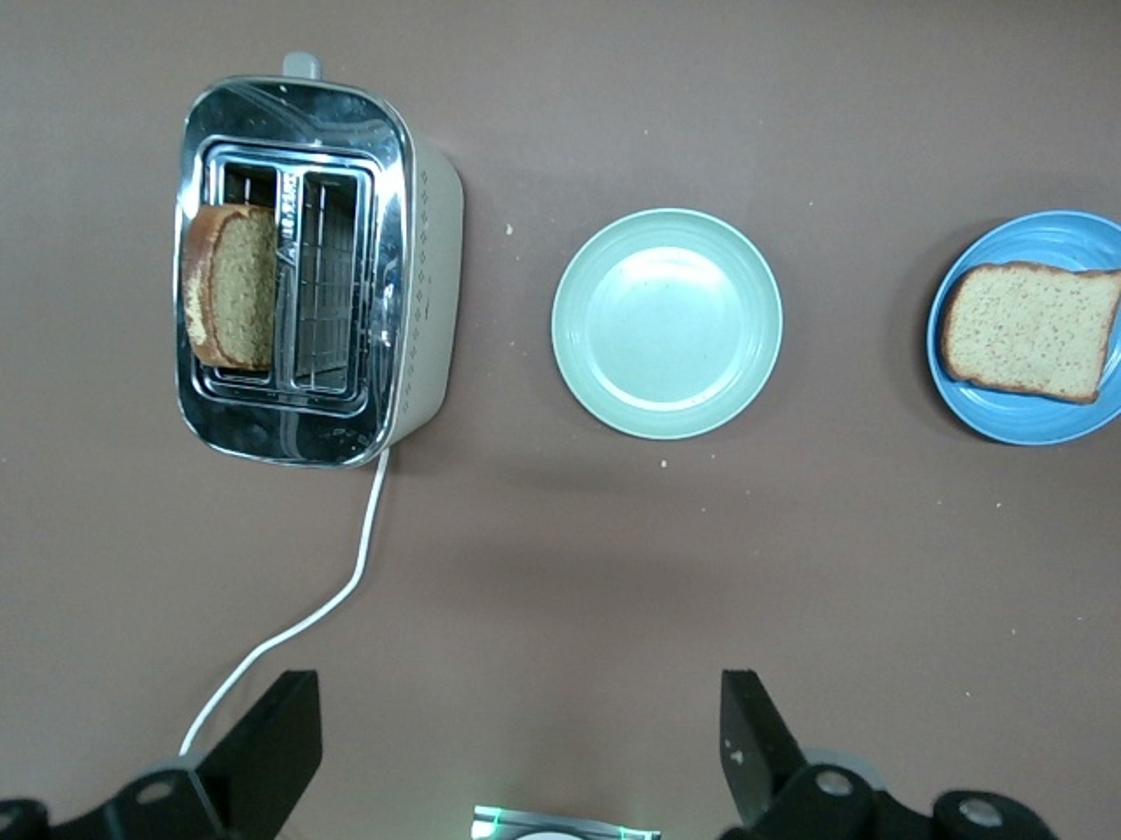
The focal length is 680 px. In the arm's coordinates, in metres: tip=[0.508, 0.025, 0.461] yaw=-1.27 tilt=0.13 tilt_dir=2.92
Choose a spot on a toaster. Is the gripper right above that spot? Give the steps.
Toaster: at (363, 196)
Where the gripper would land: (587, 396)
Offset right in the picture ≈ -0.132 m
Offset up in the picture ≈ 0.154 m
Picture right, in the arm's axes = (cos(yaw), sin(yaw)) = (cos(-1.27), sin(-1.27)) = (0.296, -0.955)
Picture up, in the arm's axes = (-sin(yaw), cos(yaw)) = (0.955, 0.296)
Move = offset right * picture right + offset up * picture up = -0.132 * (0.296, -0.955) + 0.154 * (0.955, 0.296) = (0.108, 0.172) m
Goal = tip + move = (0.508, 0.025) + (0.108, 0.172) = (0.616, 0.197) m
Length of the move = sqrt(0.108^2 + 0.172^2) = 0.203 m
Lined up (within 0.02 m)? 0.203 >= 0.02, so no
